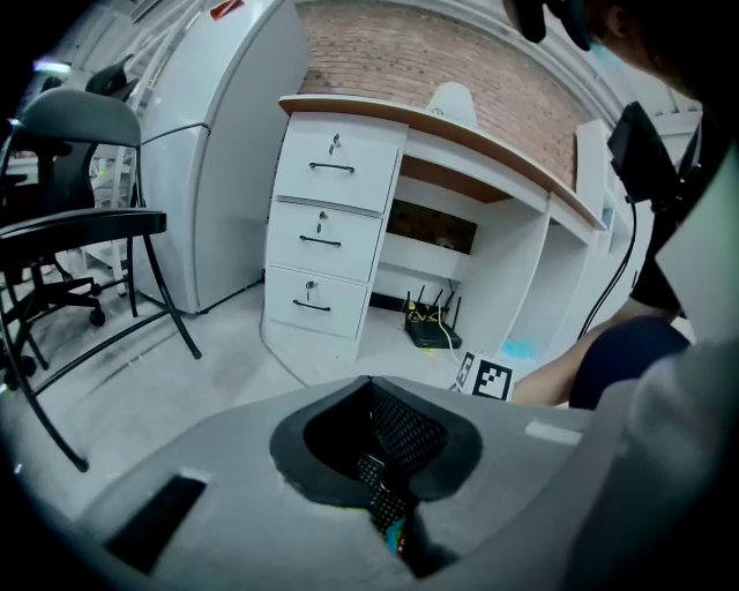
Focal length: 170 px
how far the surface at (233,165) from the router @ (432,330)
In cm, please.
112.1

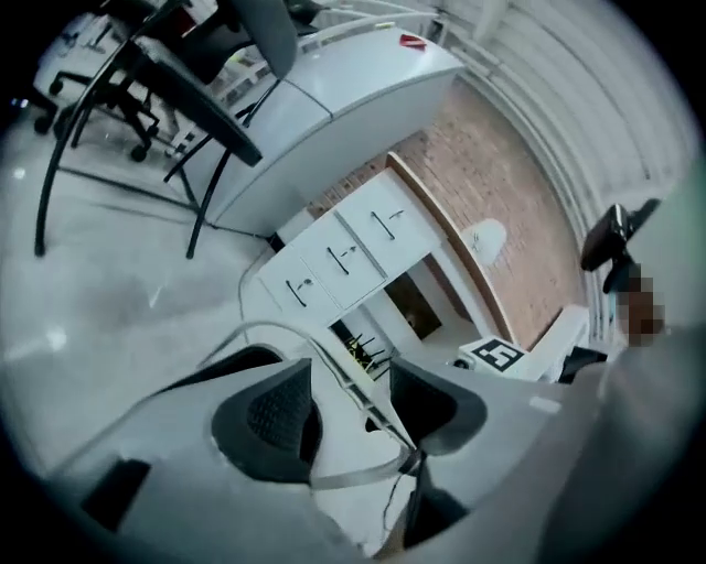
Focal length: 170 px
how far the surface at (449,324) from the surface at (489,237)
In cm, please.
56.3

